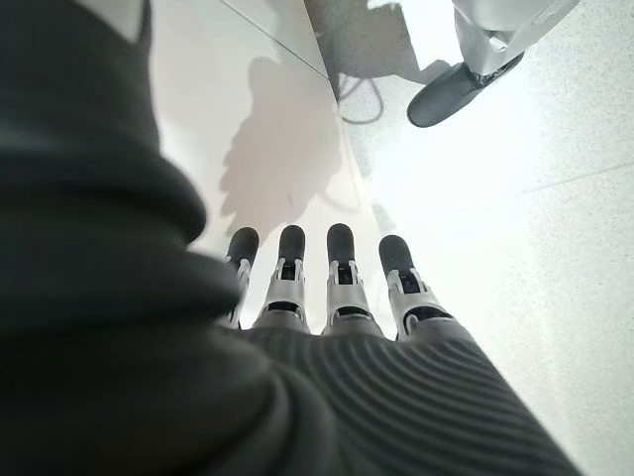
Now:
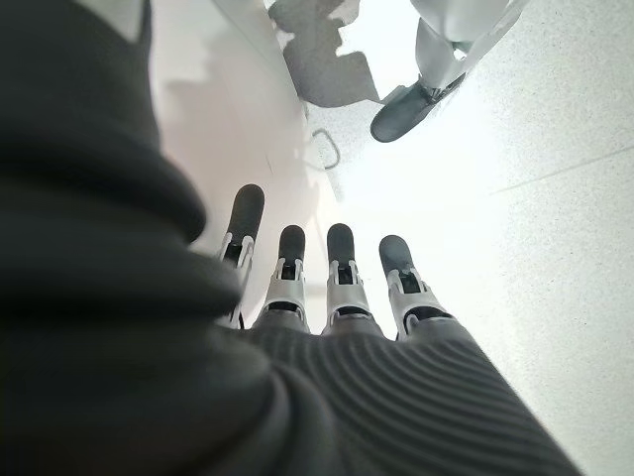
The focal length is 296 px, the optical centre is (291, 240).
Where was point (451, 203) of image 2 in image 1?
[493, 196]
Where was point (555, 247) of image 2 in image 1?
[608, 248]
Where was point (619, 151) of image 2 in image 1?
out of view
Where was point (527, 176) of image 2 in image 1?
[586, 168]
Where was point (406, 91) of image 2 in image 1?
[450, 72]
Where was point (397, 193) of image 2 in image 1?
[433, 184]
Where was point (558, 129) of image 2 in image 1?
[626, 116]
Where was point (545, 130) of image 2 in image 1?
[611, 117]
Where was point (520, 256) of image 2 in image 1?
[567, 256]
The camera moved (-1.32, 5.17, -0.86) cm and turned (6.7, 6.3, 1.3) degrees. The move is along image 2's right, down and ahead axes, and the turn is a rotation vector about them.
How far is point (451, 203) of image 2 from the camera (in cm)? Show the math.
Same point in image 1: (493, 196)
Lens distortion: small
With the camera's turn undone = (493, 196) rotated by (-6.7, -6.3, -1.3) degrees = (446, 229)
Parallax in y = 229 - 203 = 26 px
Pixels from centre = 229 - 240 = -11 px
Depth = (focal length * move down - pixels from centre * move ahead) / parallax = (296 * 5.17 - (-11) * (-0.86)) / 26 = (1530.32 - 9.46) / 26 = 1520.86 / 26 = 58.5 cm
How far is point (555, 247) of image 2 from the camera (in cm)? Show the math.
Same point in image 1: (608, 248)
Lens distortion: small
With the camera's turn undone = (608, 248) rotated by (-6.7, -6.3, -1.3) degrees = (548, 274)
Parallax in y = 274 - 247 = 27 px
Pixels from centre = 274 - 240 = 34 px
Depth = (focal length * move down - pixels from centre * move ahead) / parallax = (296 * 5.17 - 34 * (-0.86)) / 27 = (1530.32 - (-29.24)) / 27 = 1559.56 / 27 = 57.8 cm
